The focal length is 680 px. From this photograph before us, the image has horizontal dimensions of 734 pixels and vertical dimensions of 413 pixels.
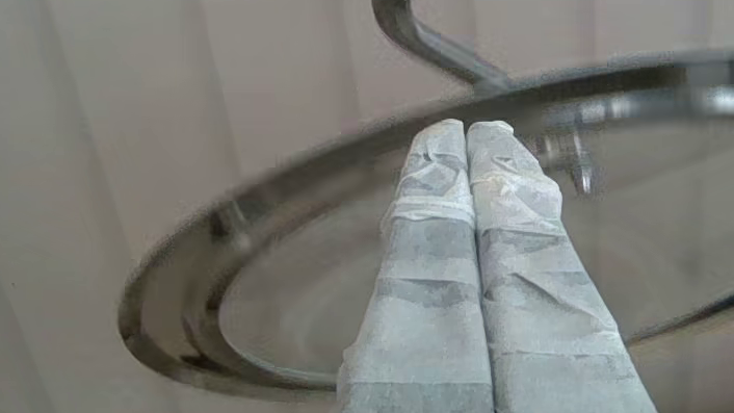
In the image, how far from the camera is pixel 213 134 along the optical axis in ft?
1.249

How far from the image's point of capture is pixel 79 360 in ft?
1.419

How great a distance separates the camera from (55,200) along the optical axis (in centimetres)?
38.6

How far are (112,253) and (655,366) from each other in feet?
1.217

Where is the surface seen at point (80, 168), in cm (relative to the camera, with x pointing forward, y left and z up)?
(38.0, 15.4, 2.1)

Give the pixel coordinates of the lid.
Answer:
(731, 206)

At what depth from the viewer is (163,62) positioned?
1.185 ft

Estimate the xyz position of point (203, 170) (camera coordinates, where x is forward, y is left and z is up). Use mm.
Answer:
(388, 90, 21)

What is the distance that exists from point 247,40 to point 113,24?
66 mm

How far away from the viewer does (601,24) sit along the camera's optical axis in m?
0.378

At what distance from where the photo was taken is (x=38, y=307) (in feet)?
1.354

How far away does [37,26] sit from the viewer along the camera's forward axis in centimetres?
34.7

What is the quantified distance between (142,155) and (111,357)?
0.450ft

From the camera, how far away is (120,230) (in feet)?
1.304
